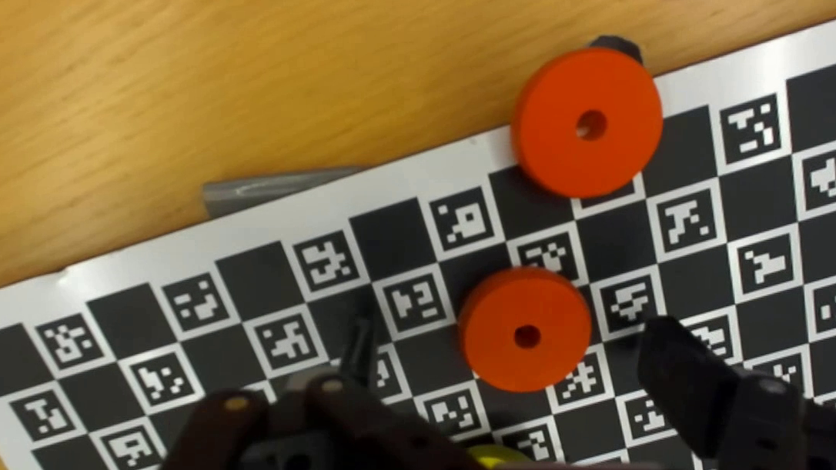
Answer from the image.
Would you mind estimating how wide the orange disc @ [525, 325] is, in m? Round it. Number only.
0.04
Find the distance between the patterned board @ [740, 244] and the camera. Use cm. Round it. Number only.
16
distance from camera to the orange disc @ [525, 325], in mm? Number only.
156
